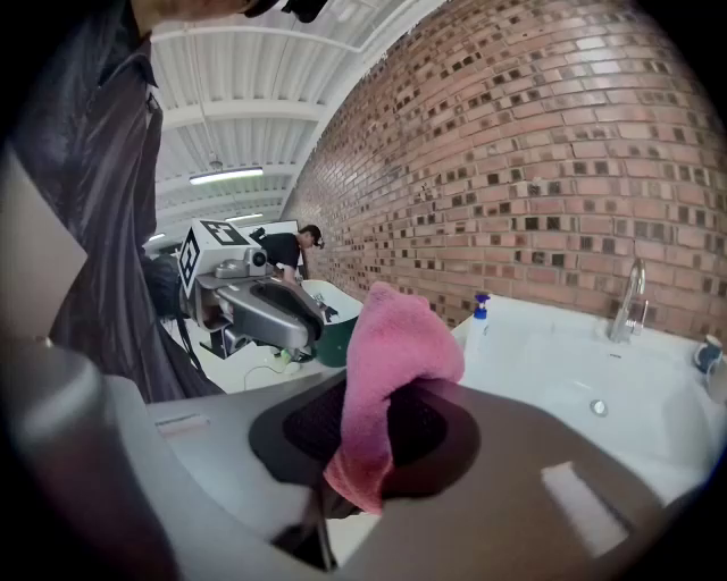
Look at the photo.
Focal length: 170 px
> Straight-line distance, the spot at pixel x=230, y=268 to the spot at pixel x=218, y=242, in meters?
0.032
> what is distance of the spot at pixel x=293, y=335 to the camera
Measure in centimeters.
13.5
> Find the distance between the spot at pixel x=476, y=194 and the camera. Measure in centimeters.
59.9
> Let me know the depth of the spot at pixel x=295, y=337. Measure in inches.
5.3
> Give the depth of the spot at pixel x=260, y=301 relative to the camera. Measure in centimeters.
14.9
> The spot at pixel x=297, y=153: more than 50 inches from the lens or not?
yes
